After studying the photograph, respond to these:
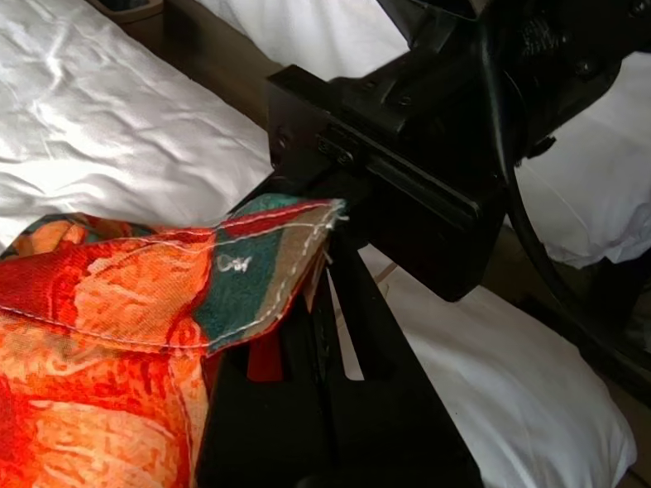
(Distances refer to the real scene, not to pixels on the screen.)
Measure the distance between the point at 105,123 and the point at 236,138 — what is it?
0.145 m

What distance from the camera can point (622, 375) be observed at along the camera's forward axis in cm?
120.1

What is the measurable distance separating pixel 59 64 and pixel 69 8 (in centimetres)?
14.5

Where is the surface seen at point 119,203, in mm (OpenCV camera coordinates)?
(-201, -39, 500)

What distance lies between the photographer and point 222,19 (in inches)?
49.53

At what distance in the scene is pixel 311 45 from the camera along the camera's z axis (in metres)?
1.122

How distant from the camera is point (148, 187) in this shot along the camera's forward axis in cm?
51.9

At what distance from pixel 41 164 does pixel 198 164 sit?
0.522ft

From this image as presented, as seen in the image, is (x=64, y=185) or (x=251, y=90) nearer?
(x=64, y=185)

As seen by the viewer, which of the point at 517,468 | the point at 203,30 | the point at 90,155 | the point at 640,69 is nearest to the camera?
the point at 517,468

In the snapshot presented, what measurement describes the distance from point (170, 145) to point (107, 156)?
0.067 meters

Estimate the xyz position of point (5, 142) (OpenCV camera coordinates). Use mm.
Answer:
(-333, -105, 516)

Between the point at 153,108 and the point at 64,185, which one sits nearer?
the point at 64,185

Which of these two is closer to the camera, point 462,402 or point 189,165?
point 462,402

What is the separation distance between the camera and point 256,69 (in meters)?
1.316

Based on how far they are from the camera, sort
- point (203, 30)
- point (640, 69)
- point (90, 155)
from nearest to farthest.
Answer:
point (90, 155), point (640, 69), point (203, 30)

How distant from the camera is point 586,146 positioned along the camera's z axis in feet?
3.021

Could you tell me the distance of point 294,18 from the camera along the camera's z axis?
43.93 inches

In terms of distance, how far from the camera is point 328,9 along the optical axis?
3.464 ft

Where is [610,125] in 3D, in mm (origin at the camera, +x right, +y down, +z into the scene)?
(429, -181, 897)

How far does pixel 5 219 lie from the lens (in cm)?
45.9

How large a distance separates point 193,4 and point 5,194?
1.002m

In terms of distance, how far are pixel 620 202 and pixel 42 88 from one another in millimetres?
874
